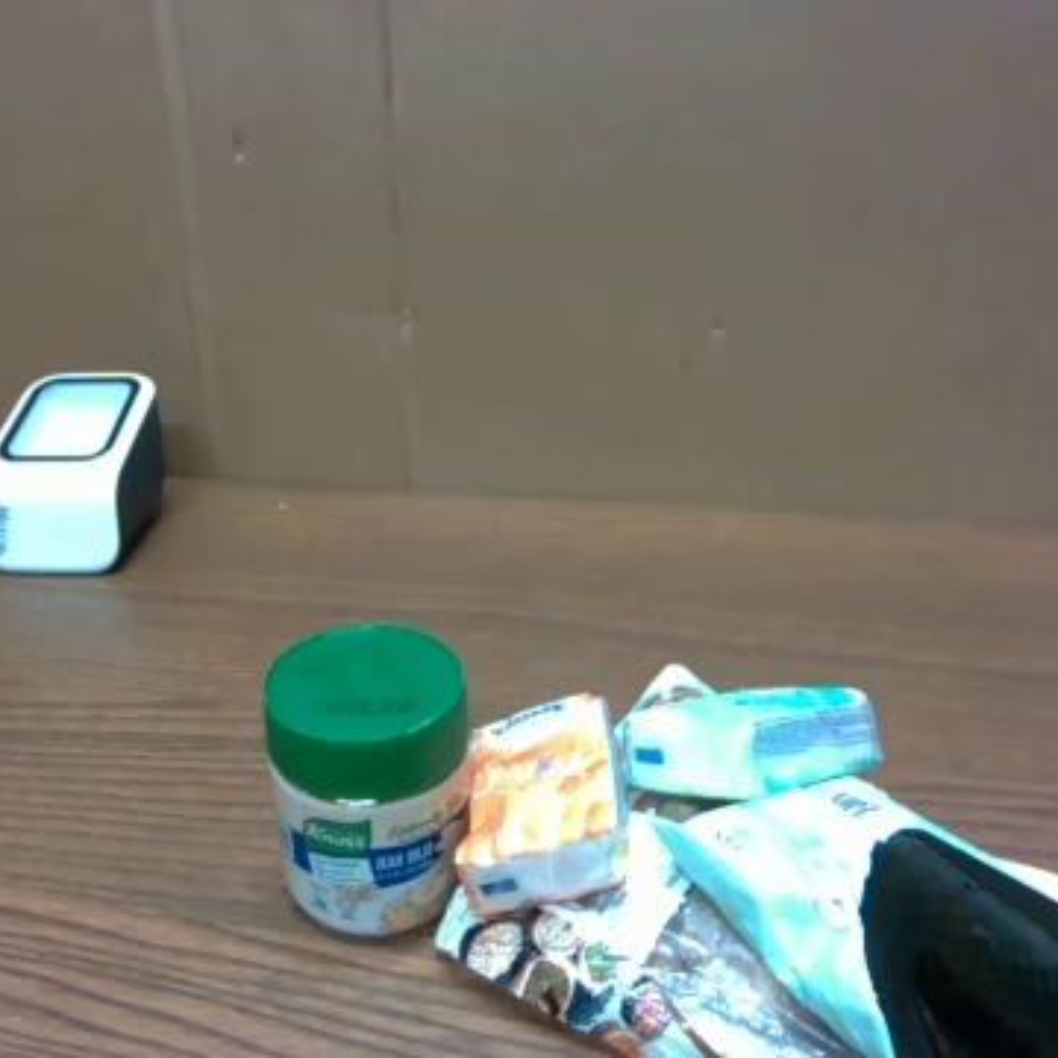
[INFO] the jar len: 0.10 meters.
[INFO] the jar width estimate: 0.06 meters.
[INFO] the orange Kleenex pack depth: 0.28 meters.
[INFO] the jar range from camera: 0.30 meters.
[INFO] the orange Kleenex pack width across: 0.05 meters.
